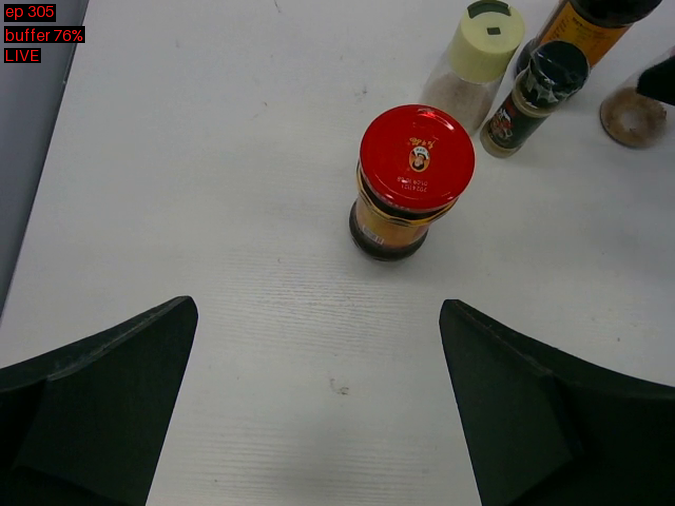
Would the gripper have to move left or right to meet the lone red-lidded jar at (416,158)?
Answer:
right
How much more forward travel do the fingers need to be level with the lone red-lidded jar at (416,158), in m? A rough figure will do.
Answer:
0.10 m
